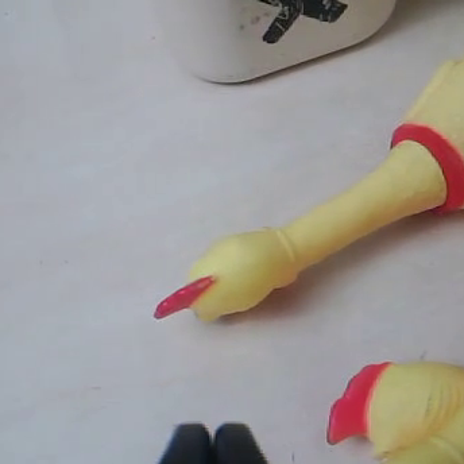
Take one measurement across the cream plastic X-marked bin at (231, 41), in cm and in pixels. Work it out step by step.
True size ≈ 12.9 cm
Edge pixels: (167, 41), (362, 41)
Size in pixels = 362 − 167 = 195 px
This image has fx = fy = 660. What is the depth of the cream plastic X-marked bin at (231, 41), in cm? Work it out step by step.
Depth = focal length × true size / size in pixels = 660 × 12.9 / 195 = 43.7 cm
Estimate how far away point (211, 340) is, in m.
0.364
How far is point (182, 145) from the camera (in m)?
0.435
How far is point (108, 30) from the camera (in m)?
0.501
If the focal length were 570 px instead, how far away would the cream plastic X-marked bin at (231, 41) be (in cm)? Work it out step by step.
Depth = focal length × true size / size in pixels = 570 × 12.9 / 195 = 37.7 cm
